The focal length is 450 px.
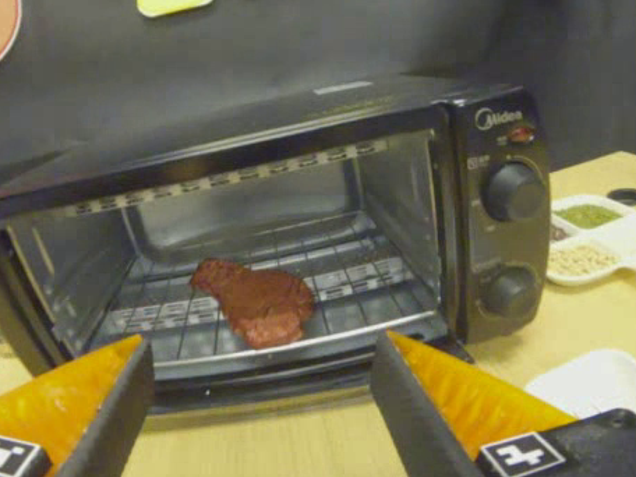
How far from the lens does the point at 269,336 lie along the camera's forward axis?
0.27 metres

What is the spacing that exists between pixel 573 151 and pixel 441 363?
710mm

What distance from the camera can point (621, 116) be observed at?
67.1cm

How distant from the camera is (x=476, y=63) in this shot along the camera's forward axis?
590 millimetres

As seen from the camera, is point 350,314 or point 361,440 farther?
point 350,314

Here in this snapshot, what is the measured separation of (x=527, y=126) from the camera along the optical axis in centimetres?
20.7

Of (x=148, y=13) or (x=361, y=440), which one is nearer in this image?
(x=361, y=440)

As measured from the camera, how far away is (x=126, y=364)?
0.13 metres

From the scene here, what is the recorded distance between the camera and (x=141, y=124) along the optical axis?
542mm

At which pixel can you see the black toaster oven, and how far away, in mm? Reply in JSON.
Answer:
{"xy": [339, 204], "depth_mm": 430}

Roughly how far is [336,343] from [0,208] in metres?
0.21

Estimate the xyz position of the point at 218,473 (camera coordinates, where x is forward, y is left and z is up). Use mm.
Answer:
(227, 52, -164)

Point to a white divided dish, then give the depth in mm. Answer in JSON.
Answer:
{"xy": [604, 239], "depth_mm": 353}

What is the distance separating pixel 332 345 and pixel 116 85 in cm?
47.9

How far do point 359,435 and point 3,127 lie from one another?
0.61 m

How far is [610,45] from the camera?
0.62 m

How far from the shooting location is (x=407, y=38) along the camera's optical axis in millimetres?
562

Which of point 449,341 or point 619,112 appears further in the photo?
point 619,112

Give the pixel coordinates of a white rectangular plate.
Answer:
[625,399]

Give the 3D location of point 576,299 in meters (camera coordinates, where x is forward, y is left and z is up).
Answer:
(0.314, -0.207, -0.064)
